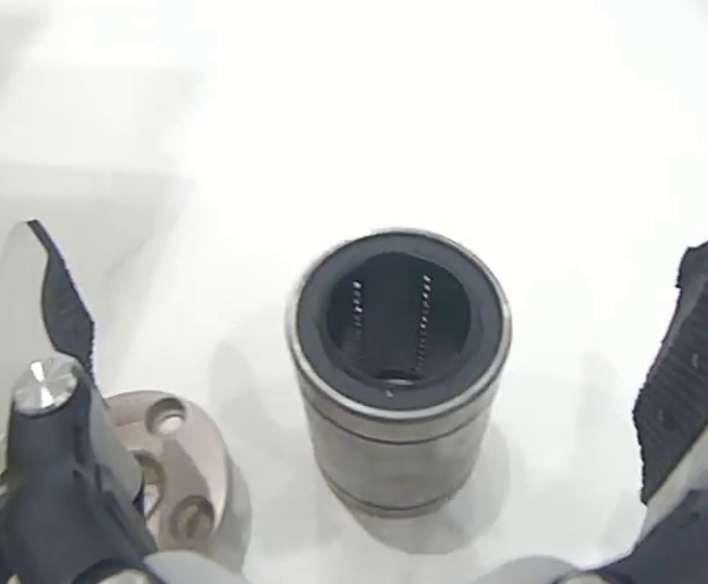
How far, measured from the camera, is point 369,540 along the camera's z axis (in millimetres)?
190

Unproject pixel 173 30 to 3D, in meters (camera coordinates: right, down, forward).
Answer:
(-0.106, -0.148, 0.344)

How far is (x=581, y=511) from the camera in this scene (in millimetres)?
191

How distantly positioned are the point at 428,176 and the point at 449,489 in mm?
136

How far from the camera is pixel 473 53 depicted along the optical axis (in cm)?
31.7

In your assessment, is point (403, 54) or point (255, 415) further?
point (403, 54)

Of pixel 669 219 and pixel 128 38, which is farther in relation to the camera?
pixel 128 38

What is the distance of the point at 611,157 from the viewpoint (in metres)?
0.268

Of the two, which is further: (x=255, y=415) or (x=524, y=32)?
(x=524, y=32)

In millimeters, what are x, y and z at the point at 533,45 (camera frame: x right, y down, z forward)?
(94, -132, 319)

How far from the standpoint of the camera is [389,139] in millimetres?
284

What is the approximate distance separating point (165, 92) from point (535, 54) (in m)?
0.194

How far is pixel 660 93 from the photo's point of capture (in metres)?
0.291

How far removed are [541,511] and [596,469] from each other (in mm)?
22

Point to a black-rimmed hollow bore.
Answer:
(399, 377)

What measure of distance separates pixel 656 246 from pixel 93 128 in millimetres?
260

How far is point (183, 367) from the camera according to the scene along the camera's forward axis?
0.225 meters

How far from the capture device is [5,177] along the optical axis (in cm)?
28.3
